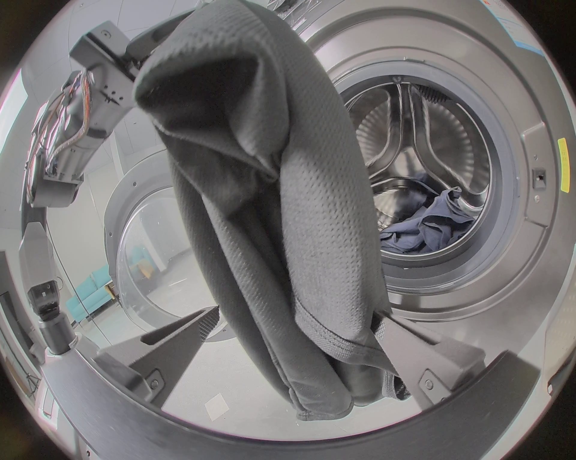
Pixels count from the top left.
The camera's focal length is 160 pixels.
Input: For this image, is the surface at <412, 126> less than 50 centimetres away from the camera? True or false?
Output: True.
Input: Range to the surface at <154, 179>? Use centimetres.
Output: 23.1 centimetres, roughly.
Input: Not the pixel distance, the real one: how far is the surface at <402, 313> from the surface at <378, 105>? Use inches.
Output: 19.8 inches or so.
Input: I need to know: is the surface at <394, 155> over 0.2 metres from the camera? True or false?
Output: True.
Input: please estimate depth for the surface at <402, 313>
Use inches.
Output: I'd estimate 8.8 inches.
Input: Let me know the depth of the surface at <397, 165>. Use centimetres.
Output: Roughly 35.7 centimetres from the viewpoint.
